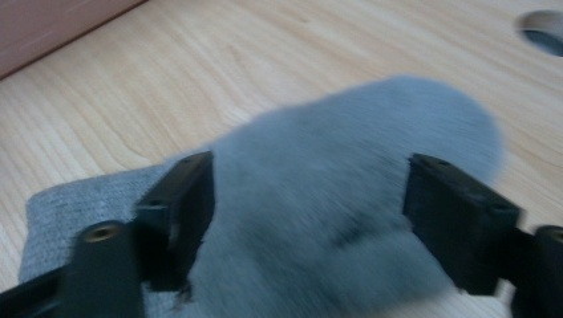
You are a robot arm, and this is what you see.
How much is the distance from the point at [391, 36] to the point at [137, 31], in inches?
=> 7.5 inches
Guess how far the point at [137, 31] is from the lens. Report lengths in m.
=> 0.221 meters
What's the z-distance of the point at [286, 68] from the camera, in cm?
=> 19.6 centimeters
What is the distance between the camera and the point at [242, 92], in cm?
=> 18.8 centimeters
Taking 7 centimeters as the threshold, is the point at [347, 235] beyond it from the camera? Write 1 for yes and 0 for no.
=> 1
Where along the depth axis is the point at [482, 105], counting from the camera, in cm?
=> 17.5 centimeters
